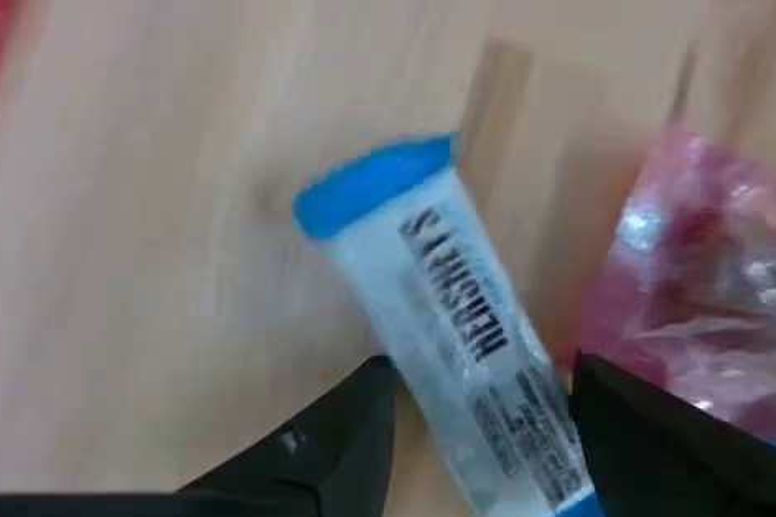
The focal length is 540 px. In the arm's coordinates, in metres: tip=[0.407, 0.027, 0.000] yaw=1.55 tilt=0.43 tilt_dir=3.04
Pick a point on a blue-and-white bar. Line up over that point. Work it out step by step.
Blue-and-white bar: at (458, 356)
Going straight down, the gripper lands at: (500, 385)
Offset right in the image ≈ -0.009 m
Offset up in the image ≈ 0.006 m
Image right, in the arm's axes = (cos(yaw), sin(yaw)) = (cos(1.55), sin(1.55)) = (0.021, 1.000)
Image up, in the arm's axes = (-sin(yaw), cos(yaw)) = (-1.000, 0.021)
Move = offset right · image right + offset up · image up = -0.009 · (0.021, 1.000) + 0.006 · (-1.000, 0.021) = (-0.006, -0.009) m
Target = tip + move = (0.407, 0.027) + (-0.006, -0.009) = (0.401, 0.018) m
Length of the move = √((-0.006)² + (-0.009)²) = 0.011 m
Already lined up (within 0.02 m)? 0.011 < 0.02, so yes
